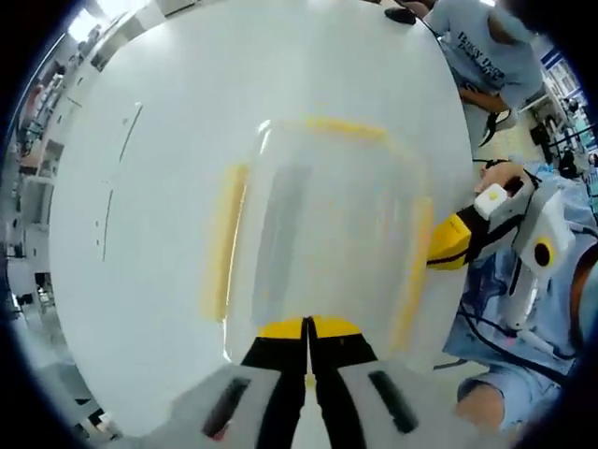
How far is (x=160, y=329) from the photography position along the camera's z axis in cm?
19.7

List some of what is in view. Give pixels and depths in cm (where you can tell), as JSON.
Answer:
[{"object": "white table", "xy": [159, 234], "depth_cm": 20.5}, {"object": "clear plastic storage box", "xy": [327, 234]}, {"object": "light blue shirt", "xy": [491, 46]}]

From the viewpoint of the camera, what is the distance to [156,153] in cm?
21.2

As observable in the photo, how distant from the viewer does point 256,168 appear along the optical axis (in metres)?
0.206

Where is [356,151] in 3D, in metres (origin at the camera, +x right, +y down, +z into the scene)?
(0.058, -0.080, 0.204)

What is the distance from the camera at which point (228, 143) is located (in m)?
0.209

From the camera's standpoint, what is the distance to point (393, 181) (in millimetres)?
201

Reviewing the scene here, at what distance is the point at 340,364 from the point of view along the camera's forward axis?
0.057 m

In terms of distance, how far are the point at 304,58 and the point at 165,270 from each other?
0.350 m

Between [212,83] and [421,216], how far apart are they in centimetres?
33.8

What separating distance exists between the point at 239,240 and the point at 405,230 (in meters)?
0.181

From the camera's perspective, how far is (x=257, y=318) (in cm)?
19.6

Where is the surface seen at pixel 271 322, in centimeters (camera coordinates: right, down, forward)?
(-3.6, 10.8, 19.5)

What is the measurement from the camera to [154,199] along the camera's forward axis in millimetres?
208

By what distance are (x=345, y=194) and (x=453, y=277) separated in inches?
7.03
